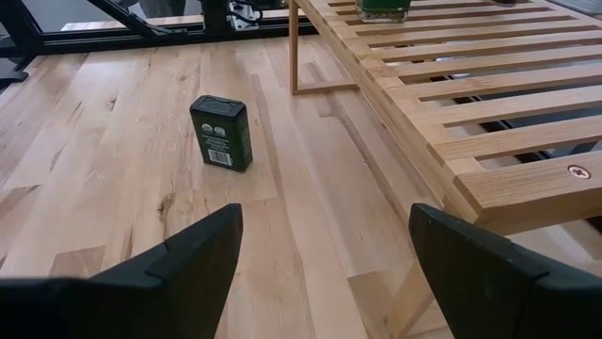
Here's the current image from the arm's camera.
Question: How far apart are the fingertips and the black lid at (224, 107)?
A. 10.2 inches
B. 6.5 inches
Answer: A

